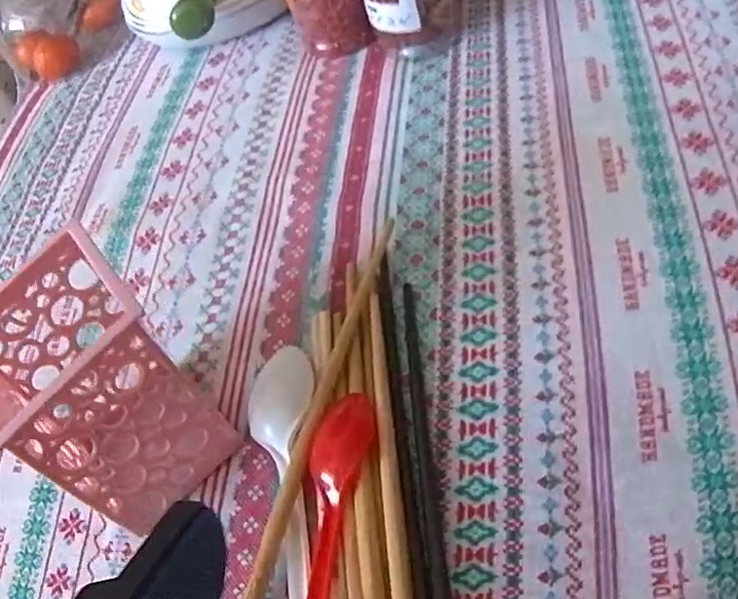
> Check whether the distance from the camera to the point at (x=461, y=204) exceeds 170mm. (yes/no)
Yes.
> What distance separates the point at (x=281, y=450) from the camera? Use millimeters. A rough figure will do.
302
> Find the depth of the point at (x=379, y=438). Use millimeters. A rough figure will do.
288
